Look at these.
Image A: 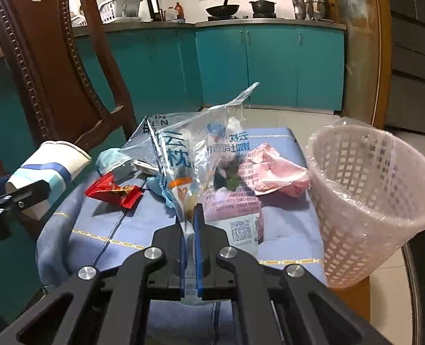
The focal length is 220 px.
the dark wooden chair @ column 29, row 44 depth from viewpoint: 21.7 centimeters.
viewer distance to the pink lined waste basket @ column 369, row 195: 40.8 centimeters.
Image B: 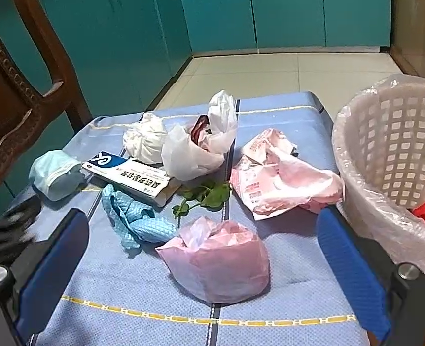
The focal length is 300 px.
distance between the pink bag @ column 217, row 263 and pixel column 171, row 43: 154.1 centimeters.
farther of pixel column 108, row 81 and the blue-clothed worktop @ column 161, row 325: Pixel column 108, row 81.
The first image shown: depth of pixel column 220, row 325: 18.5 centimeters.
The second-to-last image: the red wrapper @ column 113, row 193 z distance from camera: 31.3 centimeters.
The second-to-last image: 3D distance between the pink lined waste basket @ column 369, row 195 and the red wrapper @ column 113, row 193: 53.5 centimeters.
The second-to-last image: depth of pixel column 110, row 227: 29.4 centimeters.
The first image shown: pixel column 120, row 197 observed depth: 31.7 centimeters.
